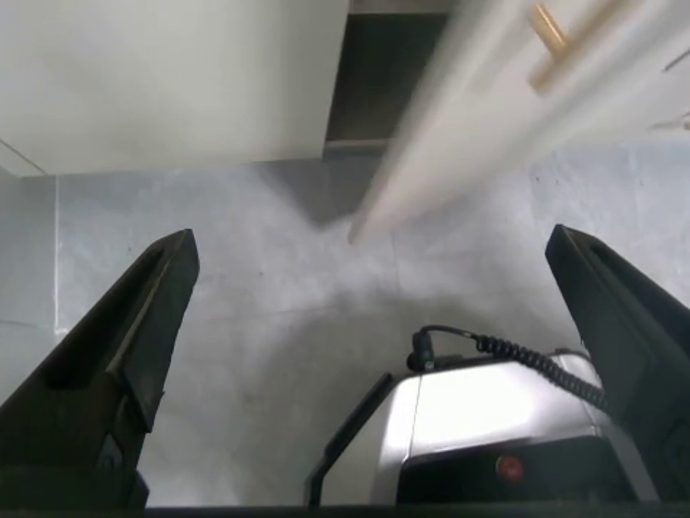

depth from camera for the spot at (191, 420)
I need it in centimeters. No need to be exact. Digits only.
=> 73
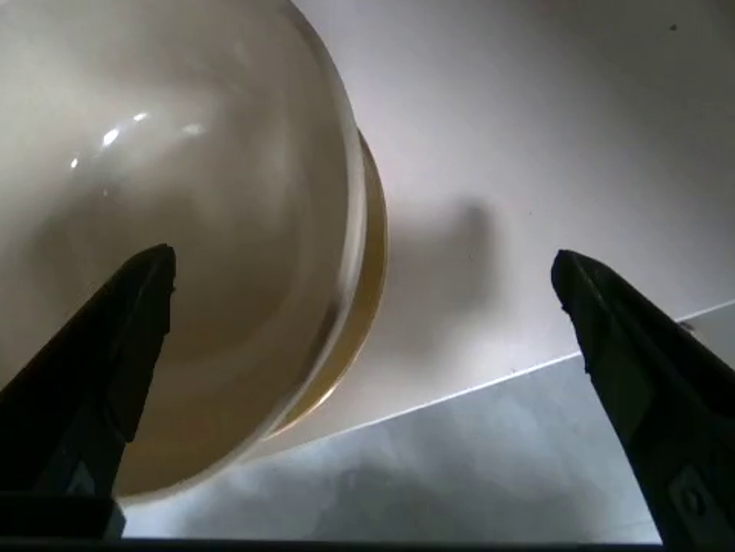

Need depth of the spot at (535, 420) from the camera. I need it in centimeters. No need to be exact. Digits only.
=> 56
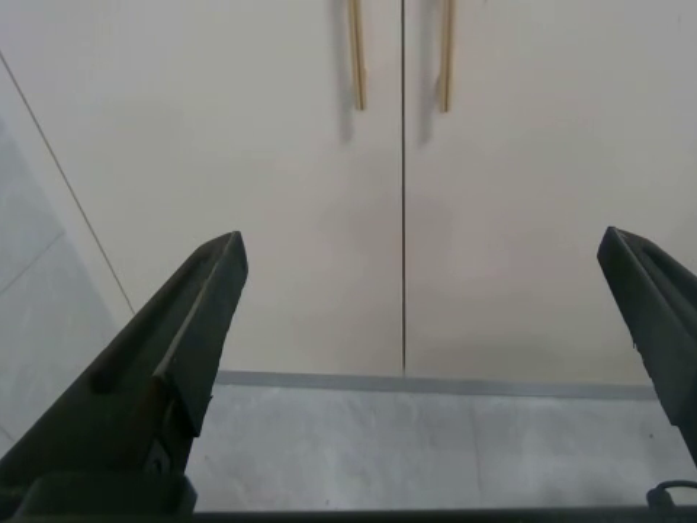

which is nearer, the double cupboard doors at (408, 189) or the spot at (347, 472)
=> double cupboard doors at (408, 189)
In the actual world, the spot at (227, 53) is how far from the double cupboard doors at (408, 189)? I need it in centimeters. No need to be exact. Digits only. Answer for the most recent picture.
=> 22
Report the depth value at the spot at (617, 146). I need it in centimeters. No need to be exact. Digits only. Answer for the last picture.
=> 45
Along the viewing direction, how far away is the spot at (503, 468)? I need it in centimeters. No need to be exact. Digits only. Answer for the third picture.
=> 73
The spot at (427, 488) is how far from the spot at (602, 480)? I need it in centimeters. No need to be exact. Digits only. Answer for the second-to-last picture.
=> 18
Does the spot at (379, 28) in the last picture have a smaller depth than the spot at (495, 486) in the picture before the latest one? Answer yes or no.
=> Yes.
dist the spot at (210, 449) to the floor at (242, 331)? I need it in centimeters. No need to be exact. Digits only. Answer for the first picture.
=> 19
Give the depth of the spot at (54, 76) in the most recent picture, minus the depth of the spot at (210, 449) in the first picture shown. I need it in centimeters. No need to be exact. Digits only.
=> -23
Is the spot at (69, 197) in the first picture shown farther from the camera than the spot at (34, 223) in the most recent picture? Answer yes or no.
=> Yes.
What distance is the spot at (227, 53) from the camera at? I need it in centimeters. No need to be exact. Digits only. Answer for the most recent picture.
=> 46
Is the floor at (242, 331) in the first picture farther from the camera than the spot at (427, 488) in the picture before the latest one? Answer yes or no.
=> Yes.
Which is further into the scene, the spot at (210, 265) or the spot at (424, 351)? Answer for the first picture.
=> spot at (210, 265)
